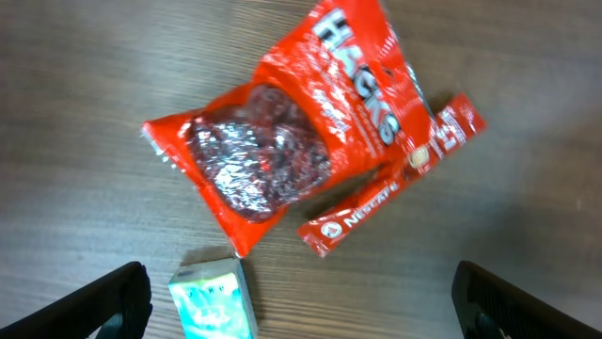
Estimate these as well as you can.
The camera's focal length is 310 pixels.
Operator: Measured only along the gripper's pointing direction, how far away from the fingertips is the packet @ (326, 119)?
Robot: 108 millimetres
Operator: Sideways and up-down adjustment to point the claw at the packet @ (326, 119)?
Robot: 16 millimetres to the right and 19 millimetres up
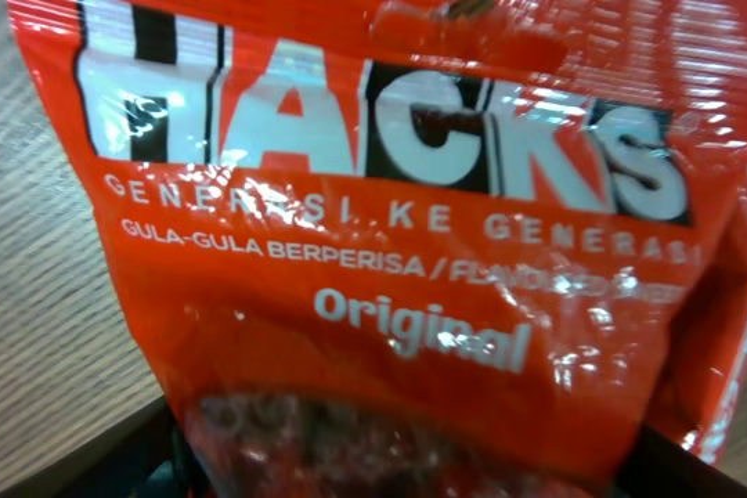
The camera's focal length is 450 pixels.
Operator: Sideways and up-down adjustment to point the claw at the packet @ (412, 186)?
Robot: 5 millimetres to the right and 53 millimetres up
